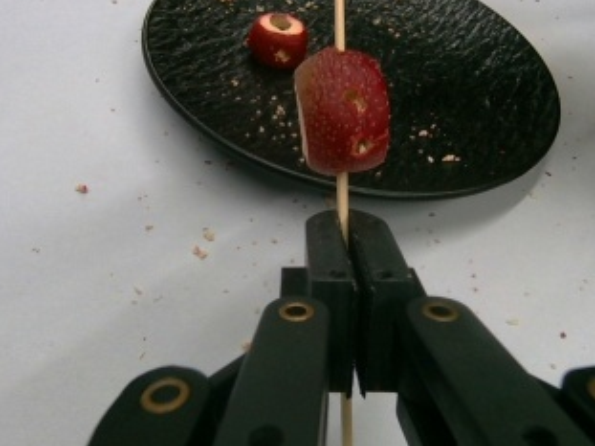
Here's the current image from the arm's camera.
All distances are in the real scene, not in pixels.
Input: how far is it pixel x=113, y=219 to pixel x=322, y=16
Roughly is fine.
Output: about 17 cm
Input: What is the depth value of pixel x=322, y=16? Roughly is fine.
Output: about 25 cm
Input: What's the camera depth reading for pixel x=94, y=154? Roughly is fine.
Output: about 17 cm
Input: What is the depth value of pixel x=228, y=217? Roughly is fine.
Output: about 16 cm
